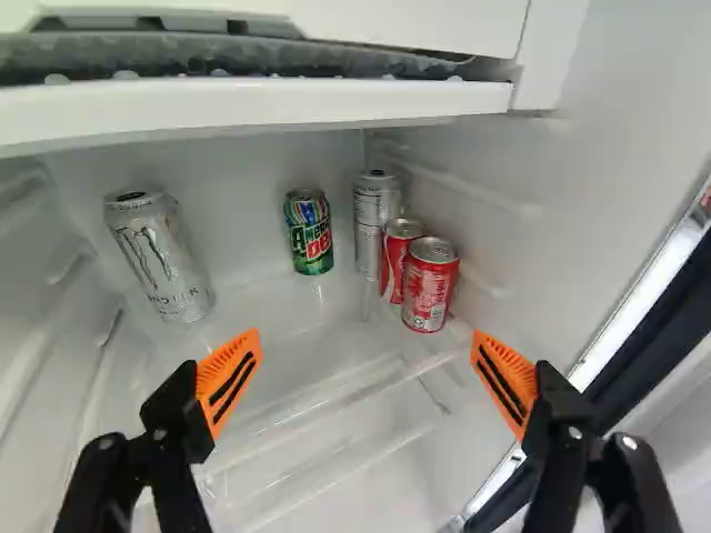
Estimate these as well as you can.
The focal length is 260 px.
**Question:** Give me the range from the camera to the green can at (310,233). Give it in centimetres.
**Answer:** 36.9 centimetres.

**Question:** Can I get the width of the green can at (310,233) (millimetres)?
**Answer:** 58 millimetres.

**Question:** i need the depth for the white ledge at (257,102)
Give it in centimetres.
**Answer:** 10.6 centimetres.

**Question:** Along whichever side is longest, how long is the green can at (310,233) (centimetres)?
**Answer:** 12.7 centimetres.

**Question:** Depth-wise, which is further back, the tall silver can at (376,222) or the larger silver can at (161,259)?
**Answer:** The tall silver can.

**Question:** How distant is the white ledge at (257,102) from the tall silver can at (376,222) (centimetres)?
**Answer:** 24.6 centimetres.

